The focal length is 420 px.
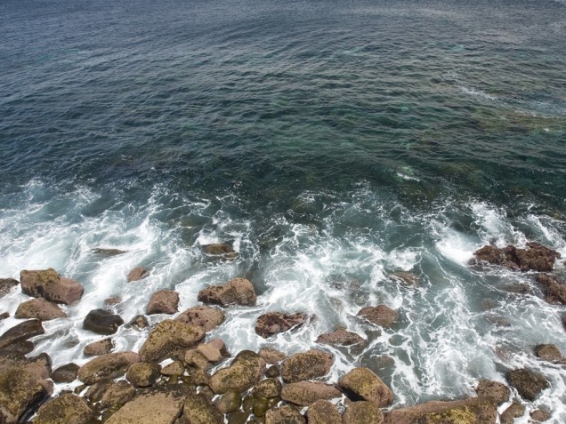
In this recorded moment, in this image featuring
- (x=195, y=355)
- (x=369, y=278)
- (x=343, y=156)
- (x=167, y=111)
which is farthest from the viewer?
(x=167, y=111)

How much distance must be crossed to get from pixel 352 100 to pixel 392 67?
16684 millimetres

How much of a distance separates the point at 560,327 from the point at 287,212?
20.7 m

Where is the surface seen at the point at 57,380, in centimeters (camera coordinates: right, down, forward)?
(-1135, 867, 2241)

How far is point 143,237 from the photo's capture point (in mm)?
33151

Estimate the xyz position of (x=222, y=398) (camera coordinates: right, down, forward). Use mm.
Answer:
(-2826, 8944, 20025)

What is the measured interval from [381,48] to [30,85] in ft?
180

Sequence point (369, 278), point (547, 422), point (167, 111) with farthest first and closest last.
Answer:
point (167, 111) → point (369, 278) → point (547, 422)

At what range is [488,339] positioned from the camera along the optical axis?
72.6 feet

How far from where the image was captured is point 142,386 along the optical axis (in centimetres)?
2143

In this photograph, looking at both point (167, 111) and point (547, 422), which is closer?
point (547, 422)

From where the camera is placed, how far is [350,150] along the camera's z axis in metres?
41.7

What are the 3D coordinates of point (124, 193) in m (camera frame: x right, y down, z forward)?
(-13.63, -1.55, 38.65)

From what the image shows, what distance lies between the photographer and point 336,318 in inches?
974

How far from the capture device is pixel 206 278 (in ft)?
94.4

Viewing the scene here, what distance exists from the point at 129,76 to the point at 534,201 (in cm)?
5754

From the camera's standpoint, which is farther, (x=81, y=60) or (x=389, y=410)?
(x=81, y=60)

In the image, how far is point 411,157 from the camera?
130 feet

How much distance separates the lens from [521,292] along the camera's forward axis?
24.7 meters

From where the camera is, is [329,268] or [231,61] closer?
[329,268]

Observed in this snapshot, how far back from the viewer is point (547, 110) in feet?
153

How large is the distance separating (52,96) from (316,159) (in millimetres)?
39192

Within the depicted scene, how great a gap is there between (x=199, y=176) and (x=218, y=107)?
53.5 feet
